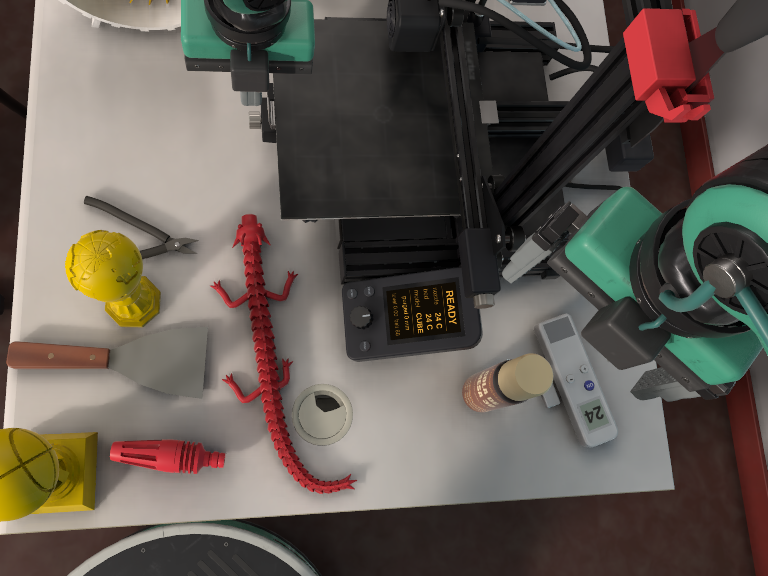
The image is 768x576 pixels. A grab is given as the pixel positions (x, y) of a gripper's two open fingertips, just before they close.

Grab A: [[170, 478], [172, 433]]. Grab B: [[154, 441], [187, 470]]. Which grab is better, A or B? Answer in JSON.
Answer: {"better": "A", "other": "too_narrow"}

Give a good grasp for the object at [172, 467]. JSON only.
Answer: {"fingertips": [[166, 482], [174, 429]]}

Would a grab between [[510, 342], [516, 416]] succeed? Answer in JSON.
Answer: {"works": true}

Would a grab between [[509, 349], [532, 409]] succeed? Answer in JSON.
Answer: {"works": true}

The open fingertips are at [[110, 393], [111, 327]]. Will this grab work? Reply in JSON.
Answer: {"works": true}

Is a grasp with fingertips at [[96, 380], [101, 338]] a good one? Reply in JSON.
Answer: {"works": true}

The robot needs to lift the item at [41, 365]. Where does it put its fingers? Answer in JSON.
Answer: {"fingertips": [[107, 381], [113, 336]]}

